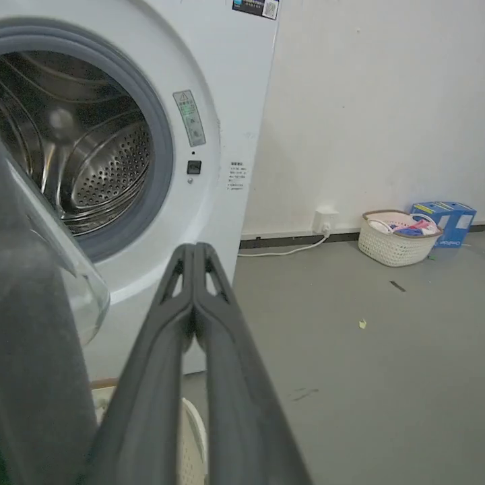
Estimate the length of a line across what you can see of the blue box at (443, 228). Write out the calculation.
Physical size ≈ 20.7 cm
Opposite edges: (443, 201), (443, 246)
Size in pixels = 246 − 201 = 45 px
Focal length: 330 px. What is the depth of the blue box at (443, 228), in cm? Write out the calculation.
Distance from the camera = focal length × physical size ÷ size in pixels = 330 × 20.7 ÷ 45 = 151.8 cm
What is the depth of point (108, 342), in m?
0.595
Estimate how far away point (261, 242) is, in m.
1.304
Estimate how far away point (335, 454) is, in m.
0.611
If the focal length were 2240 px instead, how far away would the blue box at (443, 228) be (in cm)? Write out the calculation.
Distance from the camera = focal length × physical size ÷ size in pixels = 2240 × 20.7 ÷ 45 = 1030.4 cm
